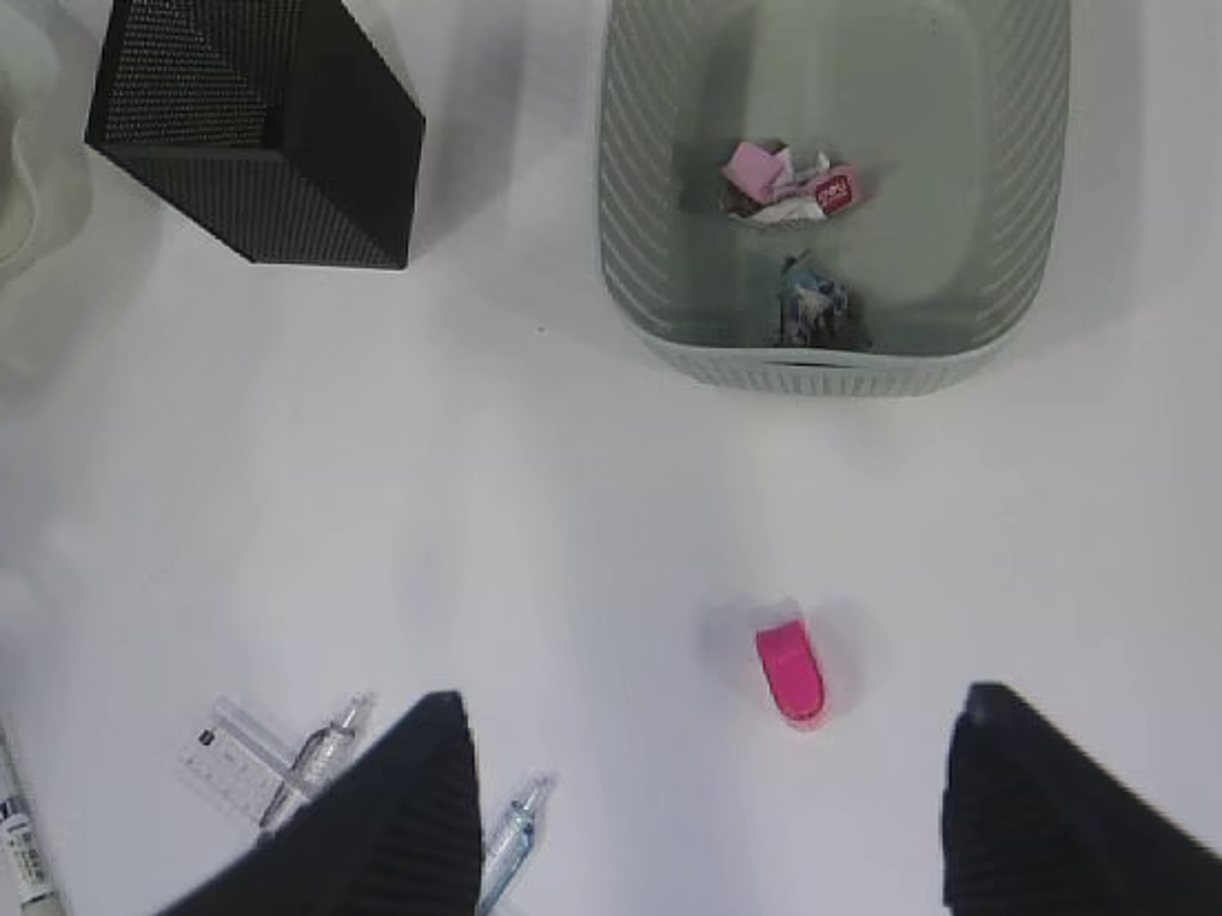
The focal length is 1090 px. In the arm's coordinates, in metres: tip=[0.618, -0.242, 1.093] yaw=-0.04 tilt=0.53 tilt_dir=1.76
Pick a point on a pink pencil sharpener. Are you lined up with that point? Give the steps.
Pink pencil sharpener: pixel (792, 673)
Spot straight below the gripper: (791, 628)
Error right in the picture: about 0.001 m
Error up in the picture: about -0.016 m
Picture right, in the arm's axes = (cos(yaw), sin(yaw)) = (cos(-0.04), sin(-0.04)) = (0.999, -0.040)
Picture up, in the arm's axes = (-sin(yaw), cos(yaw)) = (0.040, 0.999)
Move = error right * picture right + error up * picture up = 0.001 * (0.999, -0.040) + (-0.016) * (0.040, 0.999) = (0.000, -0.016) m
Target = tip + move = (0.618, -0.242) + (0.000, -0.016) = (0.618, -0.258) m
Distance to move = sqrt(0.000^2 + (-0.016)^2) = 0.016 m
Lined up (within 0.02 m)? 0.016 < 0.02, so yes
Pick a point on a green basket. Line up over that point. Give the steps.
Green basket: pixel (646, 267)
Spot straight below the gripper: (791, 628)
Error right in the picture: about -0.055 m
Error up in the picture: about 0.140 m
Picture right, in the arm's axes = (cos(yaw), sin(yaw)) = (cos(-0.04), sin(-0.04)) = (0.999, -0.040)
Picture up, in the arm's axes = (-sin(yaw), cos(yaw)) = (0.040, 0.999)
Move = error right * picture right + error up * picture up = -0.055 * (0.999, -0.040) + 0.140 * (0.040, 0.999) = (-0.049, 0.142) m
Target = tip + move = (0.618, -0.242) + (-0.049, 0.142) = (0.569, -0.100) m
Distance to move = sqrt((-0.049)^2 + 0.142^2) = 0.150 m
Lined up already (within 0.02 m)? 0.150 >= 0.02, so no
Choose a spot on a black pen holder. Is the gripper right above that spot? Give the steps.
Black pen holder: pixel (256, 123)
Spot straight below the gripper: (791, 628)
Error right in the picture: about -0.228 m
Error up in the picture: about 0.216 m
Picture right, in the arm's axes = (cos(yaw), sin(yaw)) = (cos(-0.04), sin(-0.04)) = (0.999, -0.040)
Picture up, in the arm's axes = (-sin(yaw), cos(yaw)) = (0.040, 0.999)
Move = error right * picture right + error up * picture up = -0.228 * (0.999, -0.040) + 0.216 * (0.040, 0.999) = (-0.219, 0.225) m
Target = tip + move = (0.618, -0.242) + (-0.219, 0.225) = (0.399, -0.017) m
Distance to move = sqrt((-0.219)^2 + 0.225^2) = 0.314 m
Lined up (within 0.02 m)? 0.314 >= 0.02, so no
